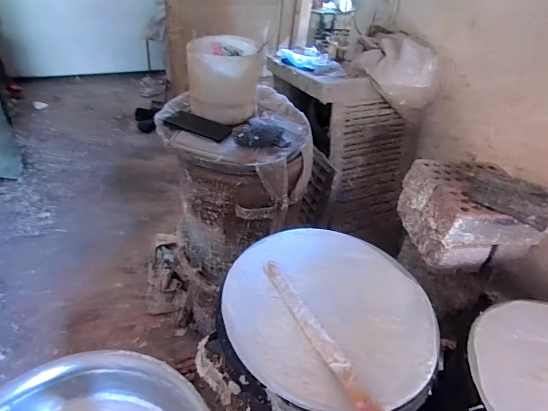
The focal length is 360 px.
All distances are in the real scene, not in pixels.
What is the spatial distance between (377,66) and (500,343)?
2.713ft

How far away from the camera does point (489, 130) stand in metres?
1.097

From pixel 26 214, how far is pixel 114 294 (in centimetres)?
71.8

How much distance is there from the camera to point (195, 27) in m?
2.062

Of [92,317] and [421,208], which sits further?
[92,317]

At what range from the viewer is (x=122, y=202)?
195.0 centimetres

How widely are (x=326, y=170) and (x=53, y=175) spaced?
1752mm

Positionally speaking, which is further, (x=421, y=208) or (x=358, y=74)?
(x=358, y=74)

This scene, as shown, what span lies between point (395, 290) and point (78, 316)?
1.401 m

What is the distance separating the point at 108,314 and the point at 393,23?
1.639 m

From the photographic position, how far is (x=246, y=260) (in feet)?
2.234

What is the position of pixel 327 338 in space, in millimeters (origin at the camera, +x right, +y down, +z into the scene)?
(84, 208, 560)

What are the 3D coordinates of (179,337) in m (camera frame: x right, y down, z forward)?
(-0.390, 0.547, 1.475)

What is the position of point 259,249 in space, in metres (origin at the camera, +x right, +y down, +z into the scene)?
(-0.029, 0.088, 0.708)

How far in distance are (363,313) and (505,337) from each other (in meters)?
0.253

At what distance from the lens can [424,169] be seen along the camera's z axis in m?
0.867

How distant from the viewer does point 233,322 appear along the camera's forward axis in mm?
575

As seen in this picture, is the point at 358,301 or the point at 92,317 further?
the point at 92,317

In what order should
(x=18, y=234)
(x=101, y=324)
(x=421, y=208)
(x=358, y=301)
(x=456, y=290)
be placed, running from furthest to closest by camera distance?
(x=18, y=234) → (x=101, y=324) → (x=456, y=290) → (x=421, y=208) → (x=358, y=301)

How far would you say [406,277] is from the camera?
69.3cm

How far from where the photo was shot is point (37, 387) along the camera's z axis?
716 mm

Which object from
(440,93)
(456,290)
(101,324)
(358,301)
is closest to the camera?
(358,301)

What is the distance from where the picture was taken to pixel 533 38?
94.7 centimetres
